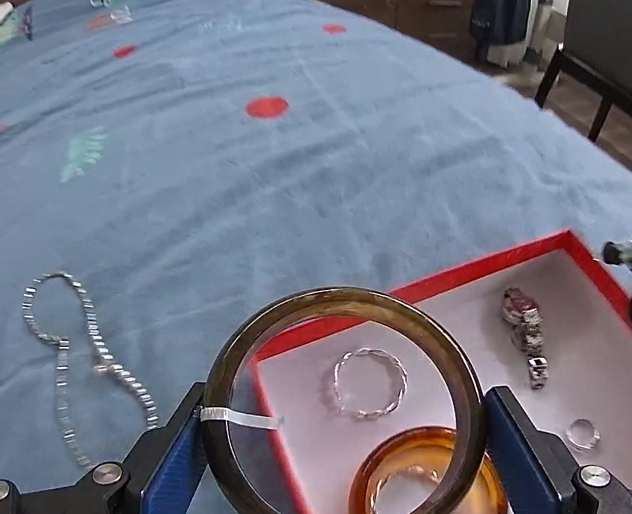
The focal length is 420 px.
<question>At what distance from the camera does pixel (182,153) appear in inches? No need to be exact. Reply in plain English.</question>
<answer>The photo places pixel (182,153) at a depth of 14in.</answer>
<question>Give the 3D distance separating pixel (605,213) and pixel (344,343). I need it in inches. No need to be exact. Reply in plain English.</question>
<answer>The actual distance between pixel (605,213) and pixel (344,343) is close to 10in.</answer>
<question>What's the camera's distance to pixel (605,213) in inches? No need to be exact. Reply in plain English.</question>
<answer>Pixel (605,213) appears at a camera distance of 11in.</answer>
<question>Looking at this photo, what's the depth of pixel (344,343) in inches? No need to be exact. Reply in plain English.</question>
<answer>In camera coordinates, pixel (344,343) has a depth of 9in.</answer>
